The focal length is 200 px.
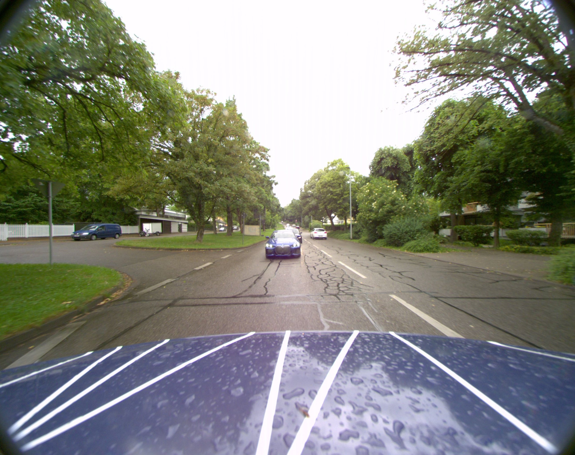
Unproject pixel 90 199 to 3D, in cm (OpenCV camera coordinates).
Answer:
(-2719, -415, 2771)

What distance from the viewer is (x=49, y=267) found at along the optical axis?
7.40 m

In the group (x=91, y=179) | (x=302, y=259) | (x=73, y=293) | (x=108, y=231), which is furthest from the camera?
(x=108, y=231)

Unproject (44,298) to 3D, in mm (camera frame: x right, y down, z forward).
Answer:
(-5676, 1599, 4699)

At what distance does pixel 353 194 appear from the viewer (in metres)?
26.4

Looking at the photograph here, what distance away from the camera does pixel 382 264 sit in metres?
8.86

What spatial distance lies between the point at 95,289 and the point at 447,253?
52.6 feet

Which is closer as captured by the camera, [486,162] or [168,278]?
[168,278]

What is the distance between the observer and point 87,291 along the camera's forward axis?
5.17 metres

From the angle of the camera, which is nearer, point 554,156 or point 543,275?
point 543,275

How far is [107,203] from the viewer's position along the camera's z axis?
3030cm

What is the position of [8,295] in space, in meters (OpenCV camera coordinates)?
(-6.55, 1.52, 4.72)

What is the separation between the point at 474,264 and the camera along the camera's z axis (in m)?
8.79

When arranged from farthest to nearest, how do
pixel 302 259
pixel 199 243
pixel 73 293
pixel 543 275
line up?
pixel 199 243 > pixel 302 259 > pixel 543 275 > pixel 73 293

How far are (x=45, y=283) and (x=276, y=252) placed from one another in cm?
757

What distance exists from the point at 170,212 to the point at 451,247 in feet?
201

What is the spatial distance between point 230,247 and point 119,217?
26052 mm

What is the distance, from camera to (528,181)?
39.5 ft

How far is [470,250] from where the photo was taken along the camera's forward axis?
12854 millimetres

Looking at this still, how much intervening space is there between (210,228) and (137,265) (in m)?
66.1

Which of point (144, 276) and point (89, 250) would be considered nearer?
point (144, 276)

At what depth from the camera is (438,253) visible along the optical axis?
1188 cm

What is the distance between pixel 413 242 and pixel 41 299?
16.8m
